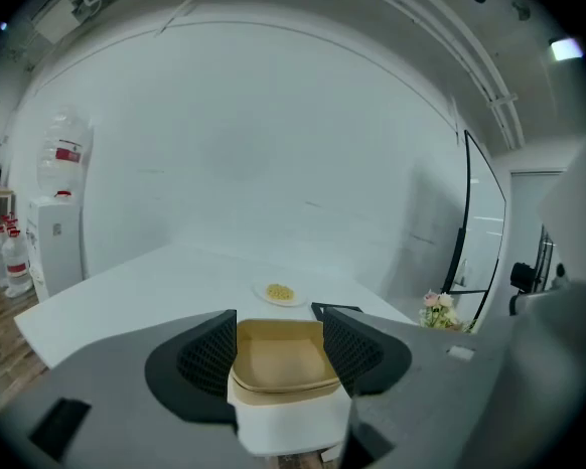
Can you tell how far point (158, 245) is from the camera? -> 555mm
distance from camera to the container at (277, 361)? -> 205mm
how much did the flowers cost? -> the photo doesn't show what they cost, so i can't tell.
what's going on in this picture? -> a gripper with two black jaws is at a tan, box-like container by a white table, with a plate of small yellow pieces, a water dispenser and some flowers in view.
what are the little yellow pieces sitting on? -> a white plate
